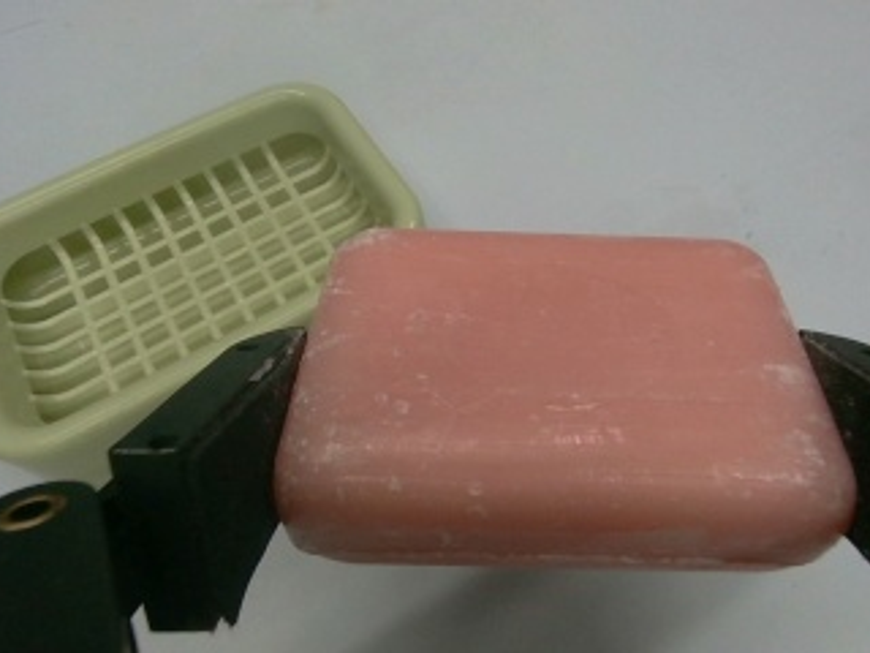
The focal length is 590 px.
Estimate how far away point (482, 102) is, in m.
0.229
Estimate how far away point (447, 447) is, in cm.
7.4
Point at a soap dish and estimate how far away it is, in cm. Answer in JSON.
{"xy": [156, 259], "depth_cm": 18.0}
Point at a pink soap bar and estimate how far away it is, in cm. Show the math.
Position in the image: (558, 412)
Edges: (294, 394), (824, 406)
Size in the image = √((824 - 294)² + (406 - 394)²) = 530 px
True size ≈ 7.2 cm
Distance = focal length · true size / size in the image = 590 · 7.2 / 530 = 8.0 cm
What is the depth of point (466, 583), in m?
0.148
